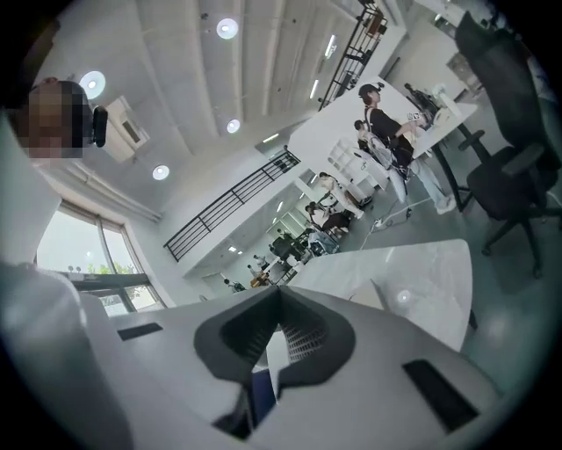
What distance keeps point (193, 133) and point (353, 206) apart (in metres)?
5.843

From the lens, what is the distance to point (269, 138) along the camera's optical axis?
5787mm

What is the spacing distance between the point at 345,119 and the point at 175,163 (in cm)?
590.4

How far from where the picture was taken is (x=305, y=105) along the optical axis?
6.516 m

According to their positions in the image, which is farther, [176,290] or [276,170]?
[276,170]

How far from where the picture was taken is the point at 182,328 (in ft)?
0.429

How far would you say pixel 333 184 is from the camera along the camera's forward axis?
10.610 ft

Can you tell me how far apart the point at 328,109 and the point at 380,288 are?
437.2 cm

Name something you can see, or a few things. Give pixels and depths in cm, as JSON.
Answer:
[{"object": "box", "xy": [377, 293], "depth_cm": 29.8}]

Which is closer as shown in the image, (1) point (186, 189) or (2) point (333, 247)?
(2) point (333, 247)

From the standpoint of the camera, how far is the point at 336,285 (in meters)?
0.570

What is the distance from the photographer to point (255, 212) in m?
4.382

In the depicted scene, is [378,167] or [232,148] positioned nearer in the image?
[378,167]

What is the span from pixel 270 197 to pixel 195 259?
3156 mm

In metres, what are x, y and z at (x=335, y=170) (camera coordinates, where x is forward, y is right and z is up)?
(4.131, 1.780, 1.667)

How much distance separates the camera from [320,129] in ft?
11.658

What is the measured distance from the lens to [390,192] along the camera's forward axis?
102.38 inches

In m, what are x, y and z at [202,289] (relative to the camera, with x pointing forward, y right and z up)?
(3.760, -2.675, -2.324)
